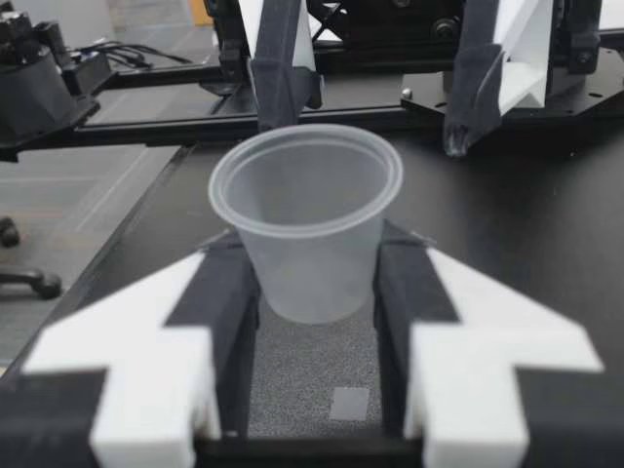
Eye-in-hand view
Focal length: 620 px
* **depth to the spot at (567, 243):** 15.9 inches.
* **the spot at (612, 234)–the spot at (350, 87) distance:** 14.9 inches.
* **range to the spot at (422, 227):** 17.5 inches.
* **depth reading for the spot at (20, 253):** 79.1 inches.
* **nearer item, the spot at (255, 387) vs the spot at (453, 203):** The spot at (255, 387).
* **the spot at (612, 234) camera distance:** 16.0 inches.
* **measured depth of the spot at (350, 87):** 27.9 inches.
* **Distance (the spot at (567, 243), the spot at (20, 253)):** 76.6 inches.
